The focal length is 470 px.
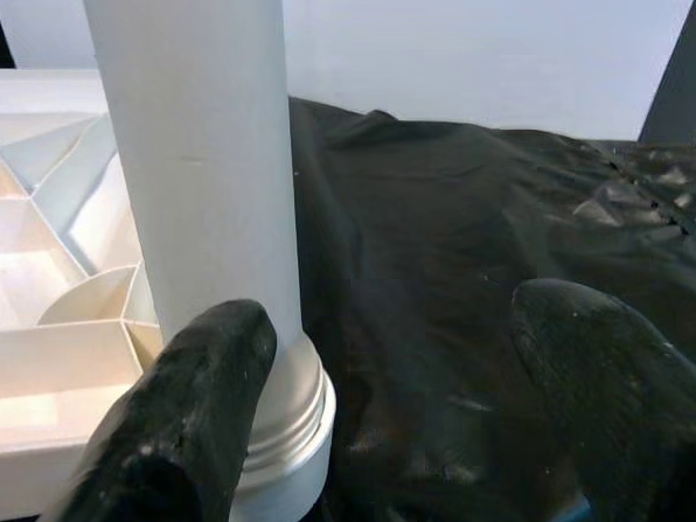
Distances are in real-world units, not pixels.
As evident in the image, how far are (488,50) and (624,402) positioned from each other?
50.1 cm

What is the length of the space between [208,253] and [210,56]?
0.04m

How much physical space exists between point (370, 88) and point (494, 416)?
43.0 centimetres

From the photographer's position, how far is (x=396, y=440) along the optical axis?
0.16 meters

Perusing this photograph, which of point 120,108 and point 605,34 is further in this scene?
point 605,34

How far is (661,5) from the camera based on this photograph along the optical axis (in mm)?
456

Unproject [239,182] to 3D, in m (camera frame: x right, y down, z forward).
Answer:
(-0.024, -0.017, 0.105)

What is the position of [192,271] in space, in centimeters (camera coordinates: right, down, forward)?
(-3.6, 0.2, 10.8)

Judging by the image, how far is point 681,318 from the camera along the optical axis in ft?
0.78

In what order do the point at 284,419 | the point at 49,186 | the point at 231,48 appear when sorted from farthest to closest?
the point at 49,186 > the point at 284,419 > the point at 231,48

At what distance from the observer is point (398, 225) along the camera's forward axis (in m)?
0.31

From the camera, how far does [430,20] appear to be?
19.10 inches

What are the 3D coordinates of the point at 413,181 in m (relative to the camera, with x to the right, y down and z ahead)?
(0.053, -0.064, 0.380)

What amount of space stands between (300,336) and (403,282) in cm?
12.5

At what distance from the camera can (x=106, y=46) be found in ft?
0.30

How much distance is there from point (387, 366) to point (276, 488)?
0.237ft

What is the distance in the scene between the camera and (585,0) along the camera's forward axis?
18.16 inches

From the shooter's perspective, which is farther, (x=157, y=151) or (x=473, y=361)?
(x=473, y=361)

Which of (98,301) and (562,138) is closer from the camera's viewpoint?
(98,301)

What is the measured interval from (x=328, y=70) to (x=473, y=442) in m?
0.46

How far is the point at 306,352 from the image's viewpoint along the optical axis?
13.4cm

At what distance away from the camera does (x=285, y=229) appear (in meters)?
0.12

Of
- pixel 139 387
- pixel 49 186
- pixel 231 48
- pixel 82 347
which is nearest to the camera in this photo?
pixel 139 387
